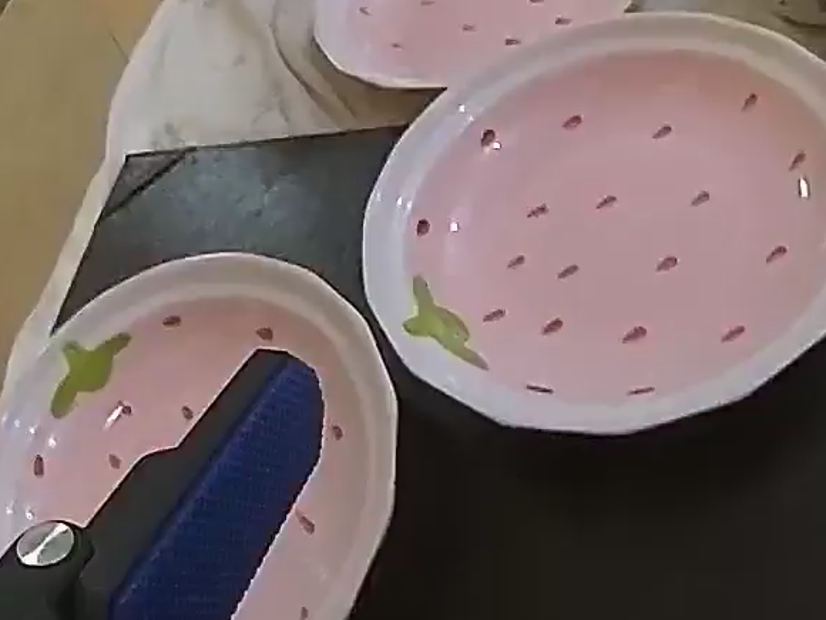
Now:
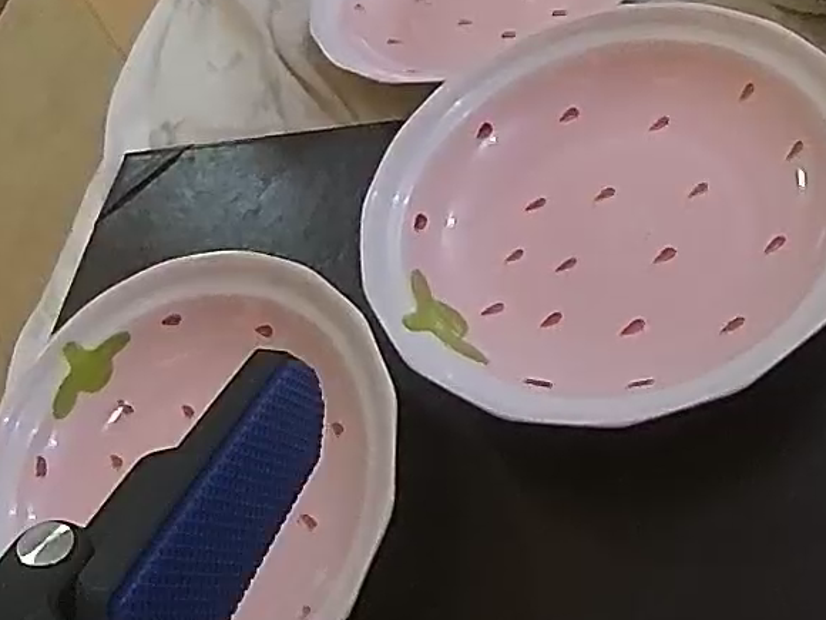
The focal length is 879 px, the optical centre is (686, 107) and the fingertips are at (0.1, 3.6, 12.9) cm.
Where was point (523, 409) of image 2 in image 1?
[524, 415]
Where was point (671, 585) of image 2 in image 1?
[674, 593]
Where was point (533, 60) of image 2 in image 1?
[536, 67]
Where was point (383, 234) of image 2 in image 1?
[385, 238]
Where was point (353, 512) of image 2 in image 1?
[353, 514]
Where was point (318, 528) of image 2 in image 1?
[317, 530]
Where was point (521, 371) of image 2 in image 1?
[522, 377]
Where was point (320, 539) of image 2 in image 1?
[319, 541]
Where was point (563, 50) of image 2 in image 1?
[566, 58]
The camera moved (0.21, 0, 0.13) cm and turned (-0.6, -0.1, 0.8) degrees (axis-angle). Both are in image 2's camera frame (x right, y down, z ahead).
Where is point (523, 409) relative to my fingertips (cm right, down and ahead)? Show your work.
In image 1: (524, 415)
Lens distortion: too large to triangulate
Estimated depth: about 25.7 cm
Right of the camera: about -5.0 cm
Down from the camera: about 9.3 cm
From the fingertips = (right, down, depth) - fingertips = (-5.0, 9.3, 25.7) - (0.1, 3.6, 12.9) = (-5.1, 5.7, 12.8) cm
If I closed now, would that point be between the fingertips? no
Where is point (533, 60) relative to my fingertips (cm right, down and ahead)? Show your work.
In image 1: (536, 67)
Lens distortion: small
Without the rotation = (536, 67) rotated by (0.6, 0.1, -0.8) degrees = (537, 60)
Disparity in x = 537 - 533 = 4 px, too small to triangulate
Estimated depth: about 38.2 cm
Right of the camera = (x - centre x) * depth / focal length = (533 - 686) * 38.2 / 879 = -6.6 cm
Down from the camera = (y - centre y) * depth / focal length = (60 - 107) * 38.2 / 879 = -2.0 cm
From the fingertips = (right, down, depth) - fingertips = (-6.6, -2.0, 38.2) - (0.1, 3.6, 12.9) = (-6.7, -5.6, 25.3) cm
If I closed now, would that point be between the fingertips? no
